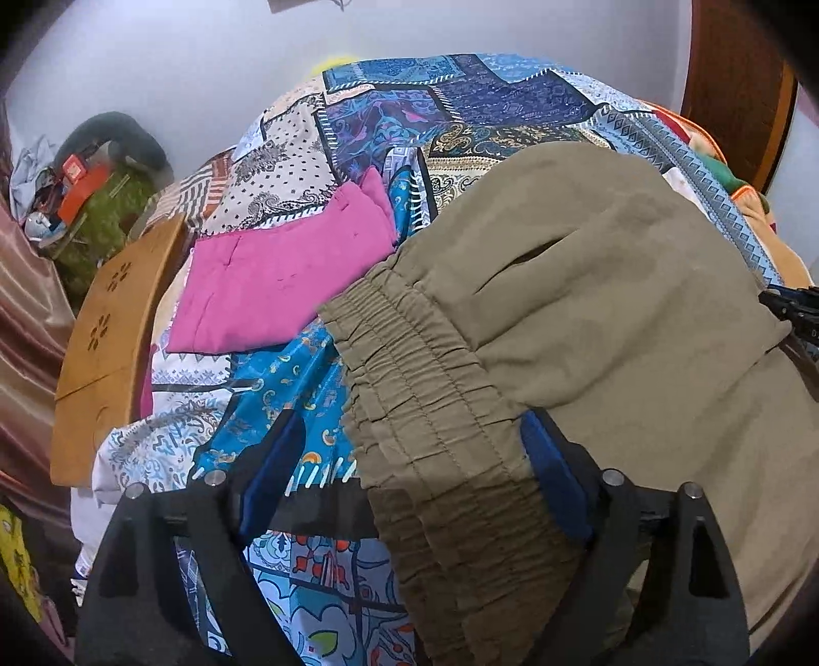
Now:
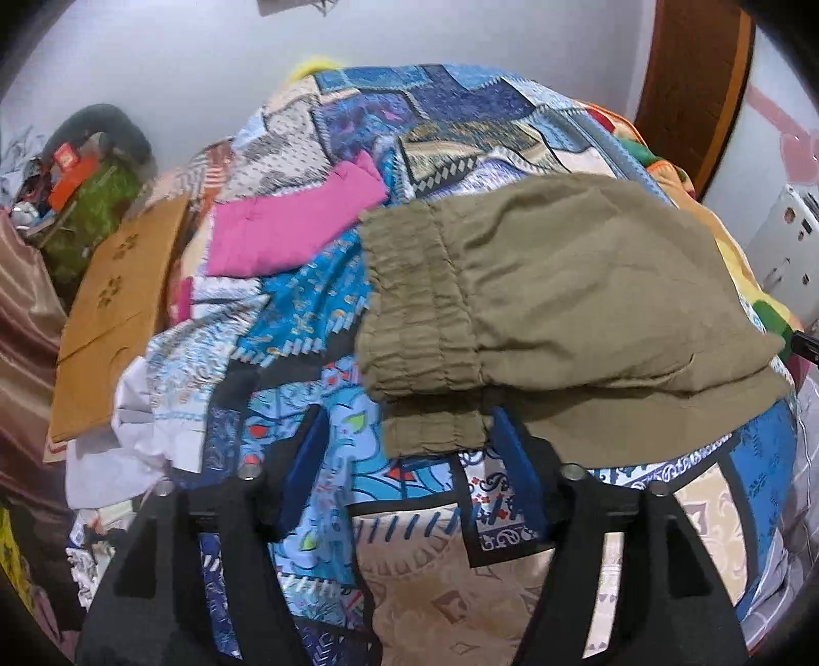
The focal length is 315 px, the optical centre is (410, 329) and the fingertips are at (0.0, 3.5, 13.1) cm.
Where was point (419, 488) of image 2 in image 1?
out of view
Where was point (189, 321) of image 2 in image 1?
[144, 421]
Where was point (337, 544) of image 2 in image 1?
out of view
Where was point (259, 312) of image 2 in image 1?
[222, 417]
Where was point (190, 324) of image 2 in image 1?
[145, 425]
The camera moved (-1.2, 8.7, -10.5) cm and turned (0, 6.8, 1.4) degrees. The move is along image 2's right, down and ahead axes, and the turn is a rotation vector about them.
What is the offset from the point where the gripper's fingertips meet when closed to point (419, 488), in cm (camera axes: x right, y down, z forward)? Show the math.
Same point in image 1: out of view, so can't triangulate
Depth by eye ≈ 14.2 cm
Right of the camera ≈ 0.5 cm
Down from the camera ≈ 7.9 cm
Offset = (right, down, depth) − fingertips = (0.5, 7.9, 14.2) − (0.0, 3.5, 13.1) = (0.5, 4.4, 1.1) cm
Between the fingers? no
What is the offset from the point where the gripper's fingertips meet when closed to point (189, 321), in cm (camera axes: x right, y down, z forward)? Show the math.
Same point in image 1: (144, 421)
Lens distortion: too large to triangulate
Depth by eye ≈ 25.8 cm
Right of the camera ≈ -22.2 cm
Down from the camera ≈ -0.8 cm
Offset = (right, down, depth) − fingertips = (-22.2, -0.8, 25.8) − (0.0, 3.5, 13.1) = (-22.2, -4.3, 12.7) cm
Between the fingers? no
